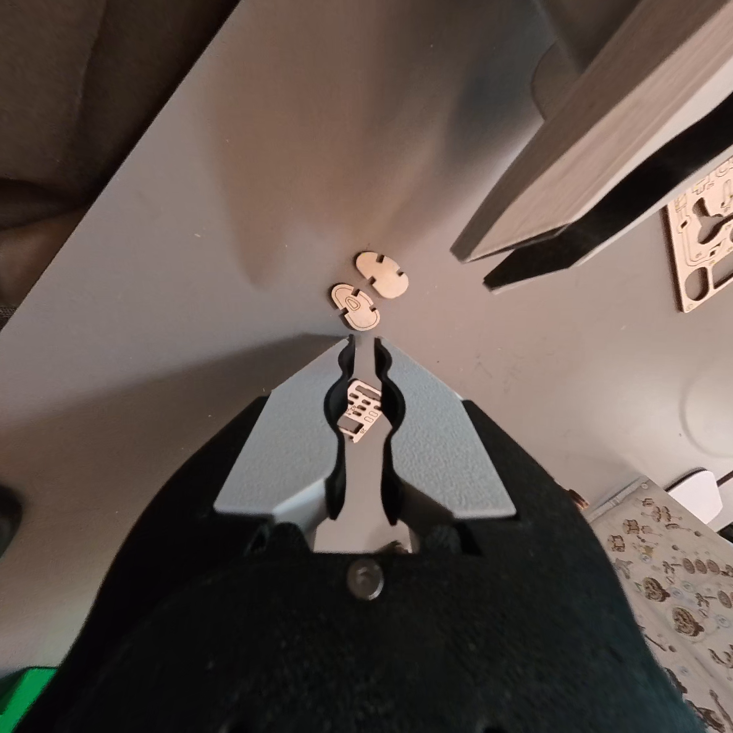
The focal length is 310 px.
### Relative to the camera, is the printed sheet at pixel (674, 594) nearer than the cut-out wooden sheet at pixel (698, 246)?
A. Yes
B. No
B.

### Judging by depth only, is the point at (489, 614) nearer to the viewer than the point at (553, 224)?
A. Yes
B. No
A.

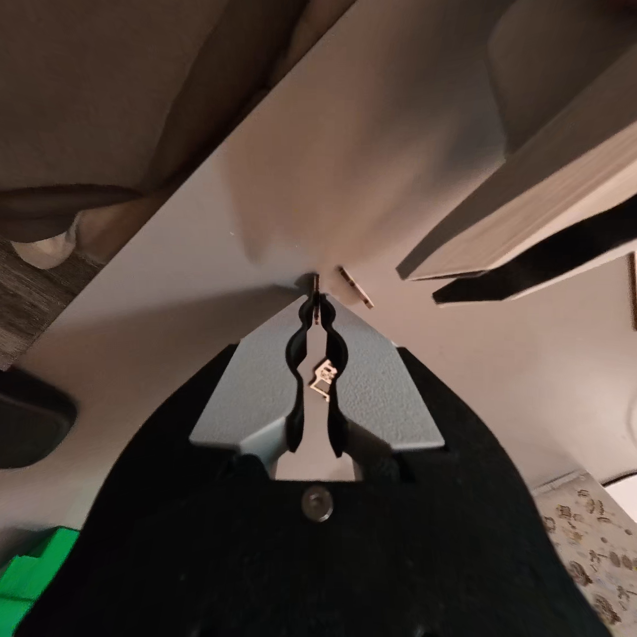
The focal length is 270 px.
### Relative to the camera, is the point at (25, 492) nearer than the point at (0, 163)?
A. No
B. Yes
A.

### Judging by depth only, is the grey table at pixel (193, 310) nearer to the viewer than the point at (85, 261)?
A. Yes
B. No
A.

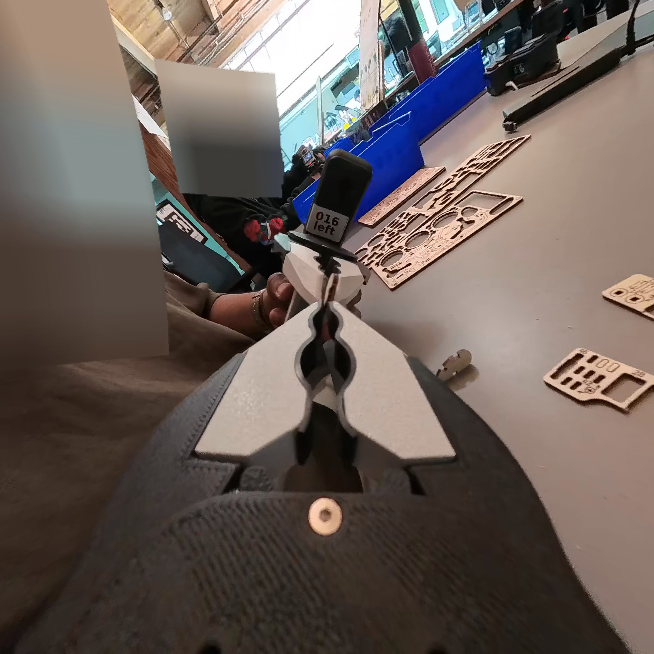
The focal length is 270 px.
### Relative to the camera, is the grey tabletop at pixel (530, 300) nearer than the point at (331, 497)?
A. Yes
B. No
B.

### Judging by depth only, is the point at (645, 411) nearer to the viewer than the point at (542, 245)?
A. No
B. Yes
B.

